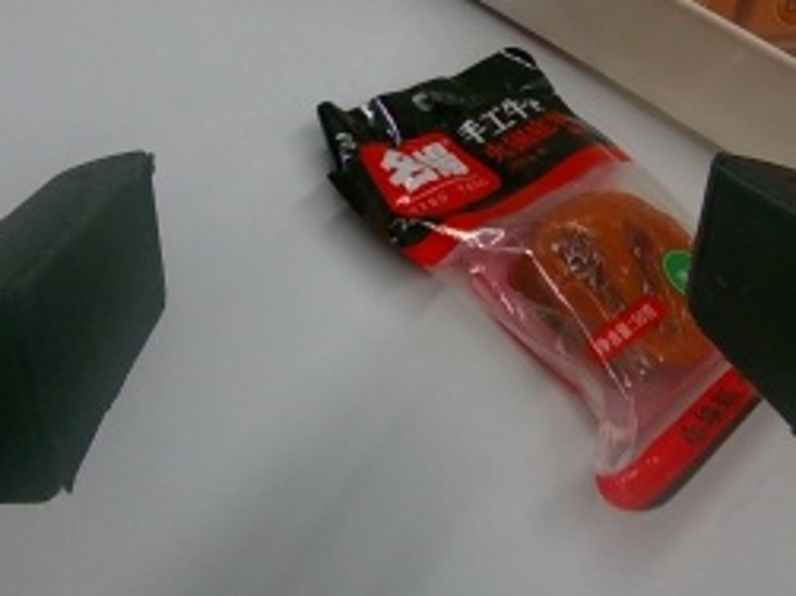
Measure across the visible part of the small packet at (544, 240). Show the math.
True size: about 15.0 cm
Opposite edges: (413, 89), (719, 441)
Size in pixels = sqrt((719 - 413)^2 + (441 - 89)^2) = 466 px
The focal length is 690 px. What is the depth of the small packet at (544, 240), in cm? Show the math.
Depth = focal length * true size / size in pixels = 690 * 15.0 / 466 = 22.2 cm
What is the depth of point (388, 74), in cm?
26.7
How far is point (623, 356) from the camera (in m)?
0.183
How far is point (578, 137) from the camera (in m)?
0.249
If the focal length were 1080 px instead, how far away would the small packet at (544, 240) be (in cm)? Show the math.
Depth = focal length * true size / size in pixels = 1080 * 15.0 / 466 = 34.8 cm
